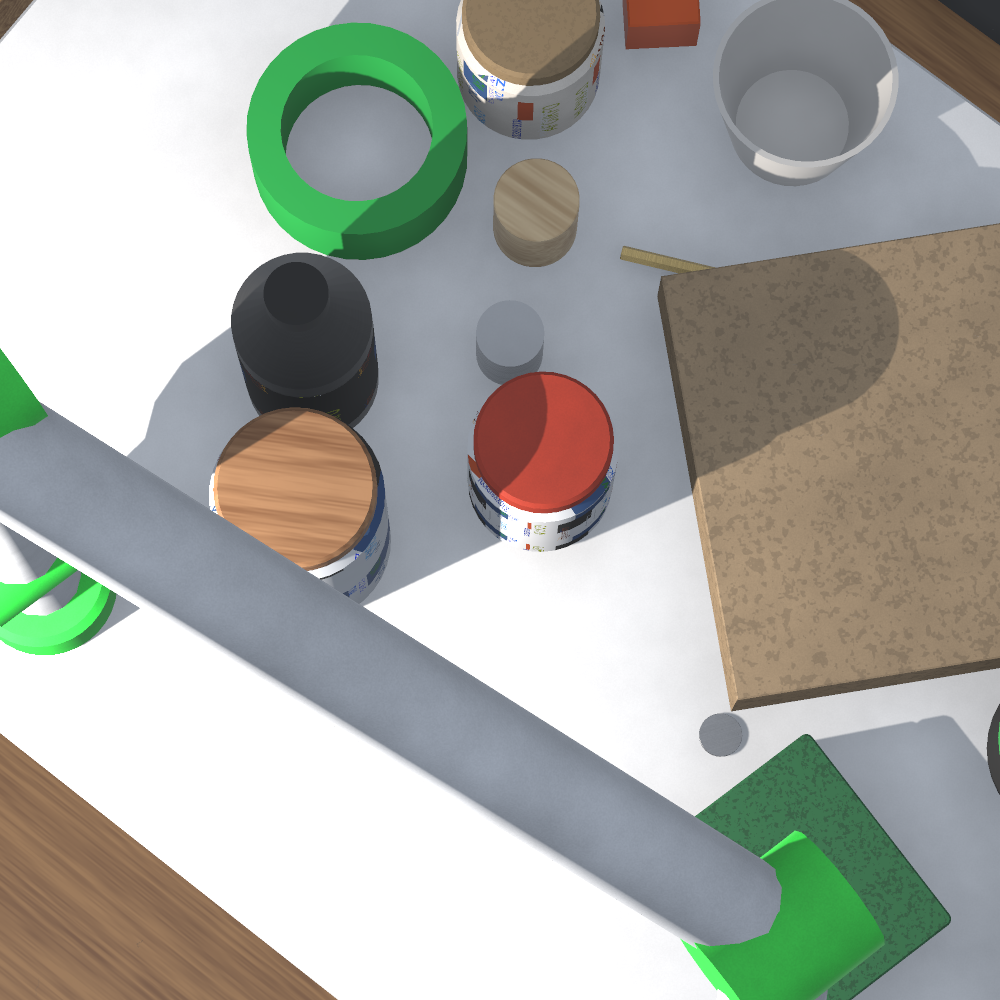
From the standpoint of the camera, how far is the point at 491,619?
174.9 centimetres

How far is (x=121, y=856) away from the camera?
8.309 feet

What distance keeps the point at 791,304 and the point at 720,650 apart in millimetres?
175

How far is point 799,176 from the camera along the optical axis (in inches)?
69.01

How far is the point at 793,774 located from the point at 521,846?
0.140 meters

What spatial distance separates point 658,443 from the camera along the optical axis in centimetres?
176.8

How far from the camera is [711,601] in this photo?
1751 mm

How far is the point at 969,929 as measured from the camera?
1.721 metres

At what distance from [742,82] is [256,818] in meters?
0.446

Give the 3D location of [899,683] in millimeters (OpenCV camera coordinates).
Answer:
(198, 91, 1740)

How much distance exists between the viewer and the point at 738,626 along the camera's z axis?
170.8cm

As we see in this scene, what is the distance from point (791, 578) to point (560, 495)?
0.133 metres

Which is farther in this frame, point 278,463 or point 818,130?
point 818,130

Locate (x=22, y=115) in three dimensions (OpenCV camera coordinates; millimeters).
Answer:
(-245, -197, 1800)

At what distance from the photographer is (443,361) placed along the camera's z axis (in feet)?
5.825

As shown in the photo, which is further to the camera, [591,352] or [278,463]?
[591,352]

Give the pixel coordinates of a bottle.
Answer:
[306, 338]
